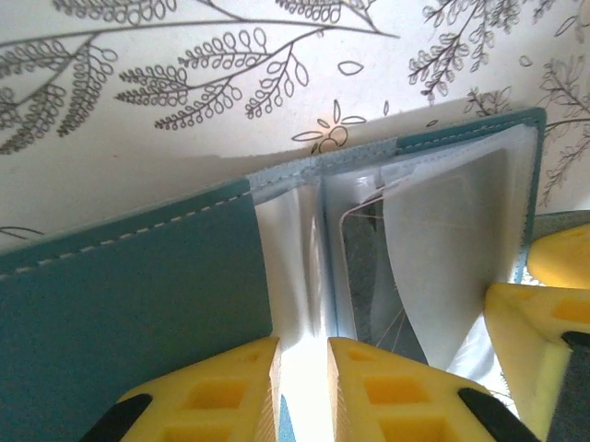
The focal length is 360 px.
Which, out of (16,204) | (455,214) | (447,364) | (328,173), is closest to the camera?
(16,204)

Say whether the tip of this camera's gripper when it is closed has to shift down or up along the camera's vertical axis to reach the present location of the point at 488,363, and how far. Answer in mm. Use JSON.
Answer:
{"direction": "down", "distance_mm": 25}

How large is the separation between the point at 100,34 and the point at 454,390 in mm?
87

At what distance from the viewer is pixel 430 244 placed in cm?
10.7

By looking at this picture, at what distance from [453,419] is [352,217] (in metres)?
0.050

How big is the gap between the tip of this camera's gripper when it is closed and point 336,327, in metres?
0.013

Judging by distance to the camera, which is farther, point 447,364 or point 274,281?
point 447,364

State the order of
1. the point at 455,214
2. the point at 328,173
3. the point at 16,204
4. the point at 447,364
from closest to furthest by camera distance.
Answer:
the point at 16,204
the point at 328,173
the point at 455,214
the point at 447,364

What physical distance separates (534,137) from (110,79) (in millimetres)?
124

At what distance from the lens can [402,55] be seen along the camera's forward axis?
0.286 feet

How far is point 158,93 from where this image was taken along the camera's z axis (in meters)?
0.068

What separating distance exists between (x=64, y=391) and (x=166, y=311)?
0.023 meters

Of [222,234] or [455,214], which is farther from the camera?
[455,214]

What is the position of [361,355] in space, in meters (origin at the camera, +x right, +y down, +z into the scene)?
(0.014, 0.029, 0.078)

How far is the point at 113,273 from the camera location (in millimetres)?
68

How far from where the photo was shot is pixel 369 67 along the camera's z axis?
0.277 ft

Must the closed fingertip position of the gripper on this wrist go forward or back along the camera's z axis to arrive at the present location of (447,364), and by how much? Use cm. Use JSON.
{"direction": "forward", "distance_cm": 3.8}

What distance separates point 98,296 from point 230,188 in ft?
0.108

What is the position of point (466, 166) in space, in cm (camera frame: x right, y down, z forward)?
(5.0, -1.6, 10.5)

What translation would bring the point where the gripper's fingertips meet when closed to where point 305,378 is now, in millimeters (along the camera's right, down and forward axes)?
(0, 11, 9)

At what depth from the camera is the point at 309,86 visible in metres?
0.080

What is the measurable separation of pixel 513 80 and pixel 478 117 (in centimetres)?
1.6

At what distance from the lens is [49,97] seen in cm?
6.1

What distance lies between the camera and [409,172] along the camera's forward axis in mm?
95

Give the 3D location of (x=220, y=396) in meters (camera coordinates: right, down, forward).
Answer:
(-0.016, 0.035, 0.072)

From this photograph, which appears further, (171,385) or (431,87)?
(431,87)

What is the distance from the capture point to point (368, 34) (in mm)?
82
